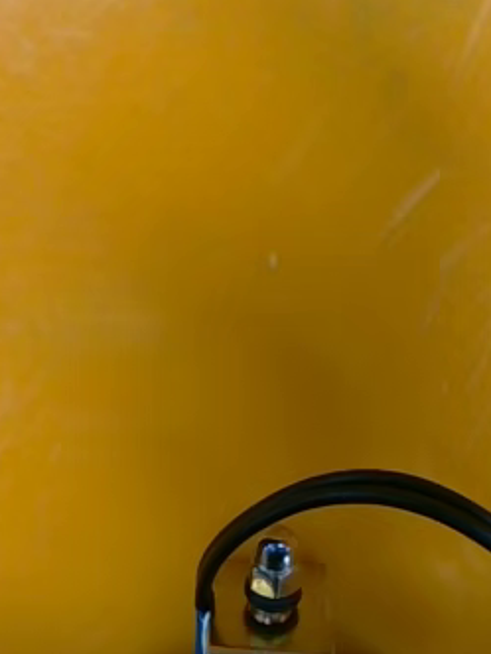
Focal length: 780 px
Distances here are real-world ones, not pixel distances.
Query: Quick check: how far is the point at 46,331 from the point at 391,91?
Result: 1.7 in
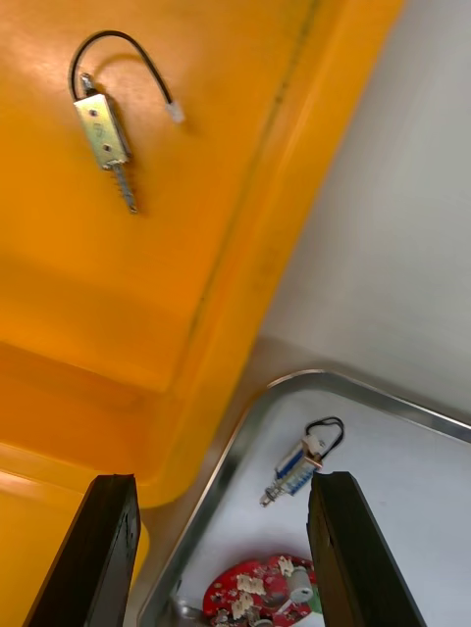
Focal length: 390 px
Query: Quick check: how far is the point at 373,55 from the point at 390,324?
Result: 5.5 in
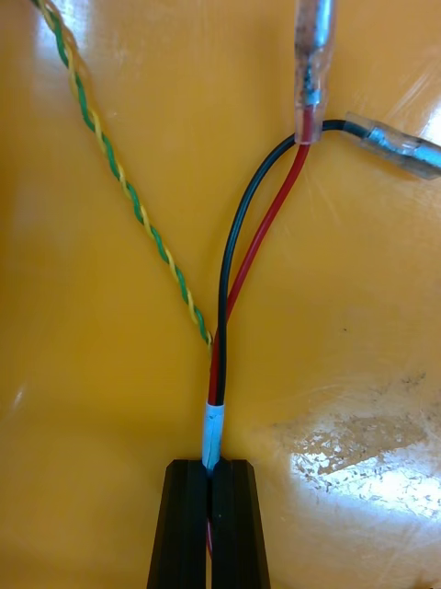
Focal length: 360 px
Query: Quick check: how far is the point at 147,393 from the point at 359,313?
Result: 2.2 in
